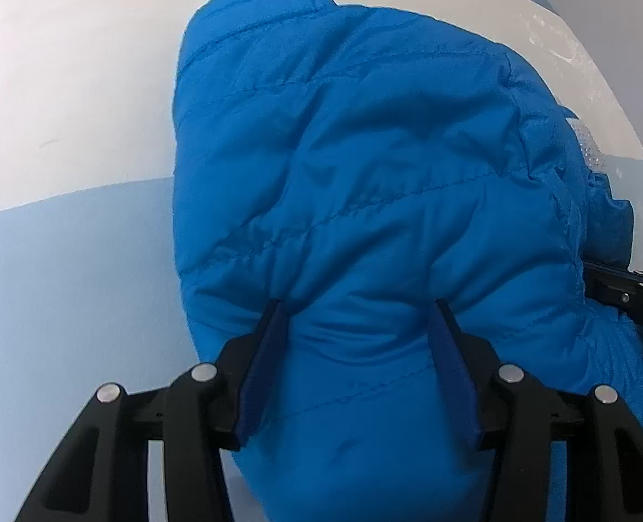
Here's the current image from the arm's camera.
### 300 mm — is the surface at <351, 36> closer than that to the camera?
Yep.

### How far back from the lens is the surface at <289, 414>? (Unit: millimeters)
About 106 mm.

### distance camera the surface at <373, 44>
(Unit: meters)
About 0.108 m.

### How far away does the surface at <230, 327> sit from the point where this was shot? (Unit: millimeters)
About 115 mm.

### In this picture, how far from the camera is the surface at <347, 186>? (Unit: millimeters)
About 107 mm.

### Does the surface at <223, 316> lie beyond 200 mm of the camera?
Nope.

